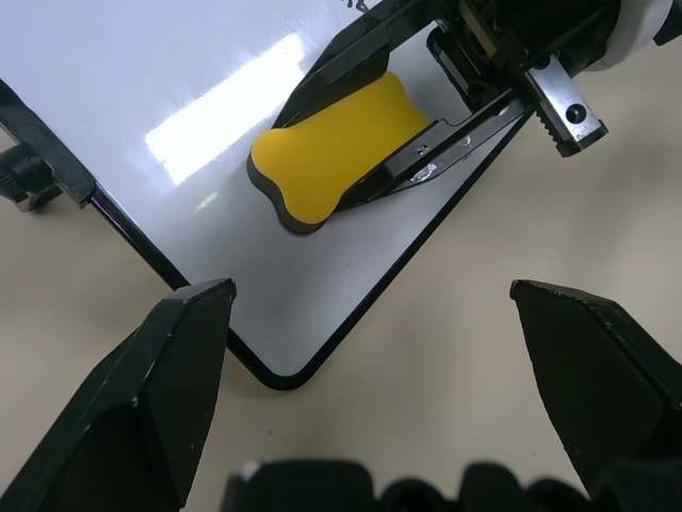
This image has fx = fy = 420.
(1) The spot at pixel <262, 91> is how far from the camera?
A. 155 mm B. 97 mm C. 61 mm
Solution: A.
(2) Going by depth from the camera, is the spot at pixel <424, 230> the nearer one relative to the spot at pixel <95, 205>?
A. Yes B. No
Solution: B.
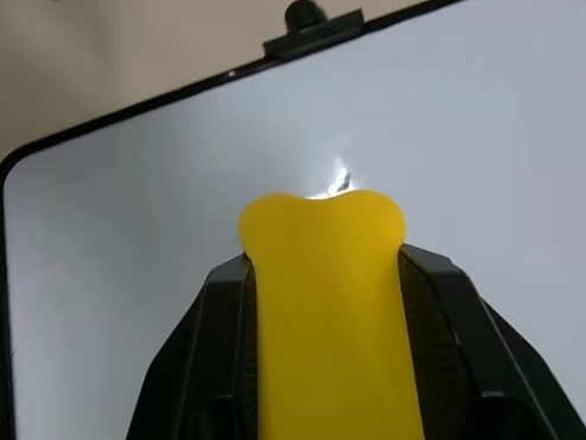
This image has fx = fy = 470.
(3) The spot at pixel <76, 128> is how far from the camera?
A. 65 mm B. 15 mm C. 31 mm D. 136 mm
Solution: D.
